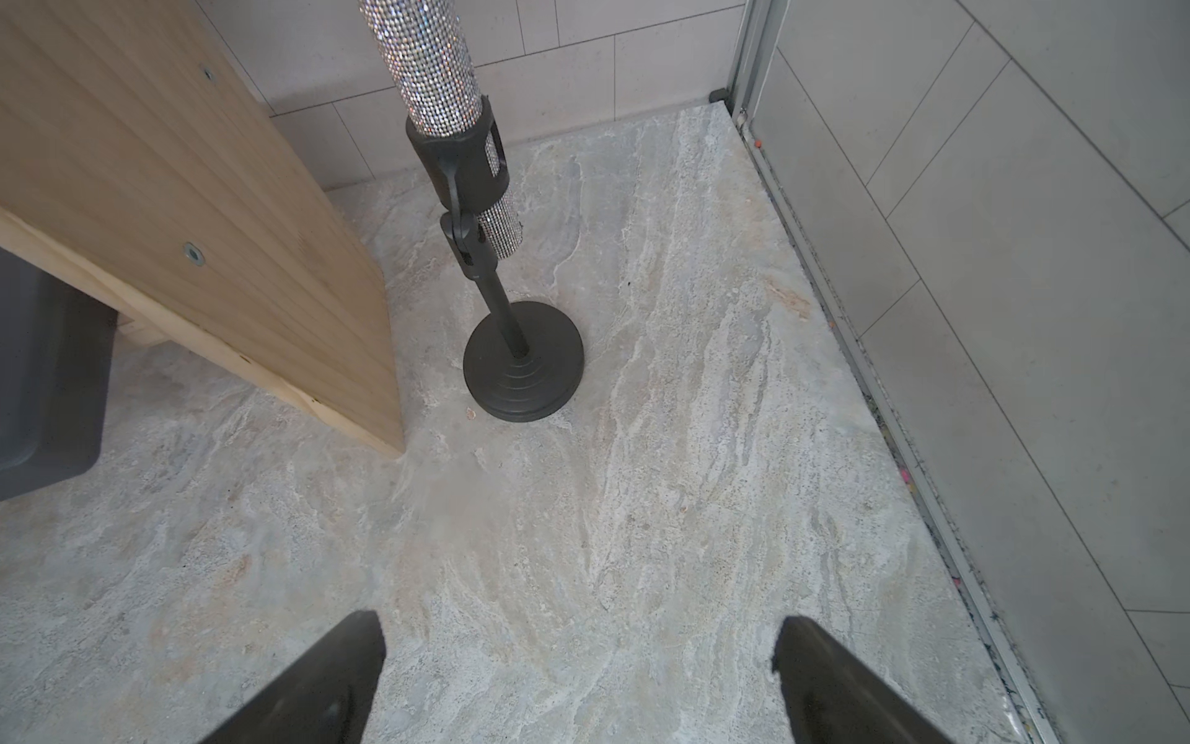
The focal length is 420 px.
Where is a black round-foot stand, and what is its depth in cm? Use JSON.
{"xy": [522, 389], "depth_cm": 37.0}
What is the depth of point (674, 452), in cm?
35.5
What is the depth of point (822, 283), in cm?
43.3
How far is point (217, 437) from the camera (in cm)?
39.8
